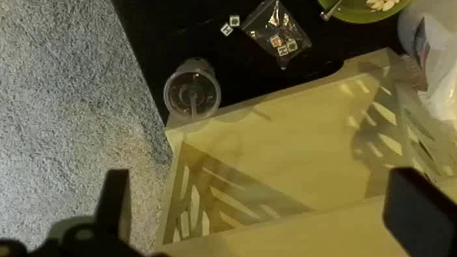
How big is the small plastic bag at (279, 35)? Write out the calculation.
Real size: about 11.4 cm
Edge pixels: (255, 8), (296, 55)
Size in the image = sqrt((296 - 255)^2 + (55 - 8)^2) = 62 px
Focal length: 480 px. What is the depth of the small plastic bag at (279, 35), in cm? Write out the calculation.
Depth = focal length * real size / size in the image = 480 * 11.4 / 62 = 88.3 cm
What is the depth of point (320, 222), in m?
0.55
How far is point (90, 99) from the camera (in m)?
1.41
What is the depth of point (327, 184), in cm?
89.2
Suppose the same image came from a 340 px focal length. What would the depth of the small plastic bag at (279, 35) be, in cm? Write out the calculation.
Depth = focal length * real size / size in the image = 340 * 11.4 / 62 = 62.5 cm
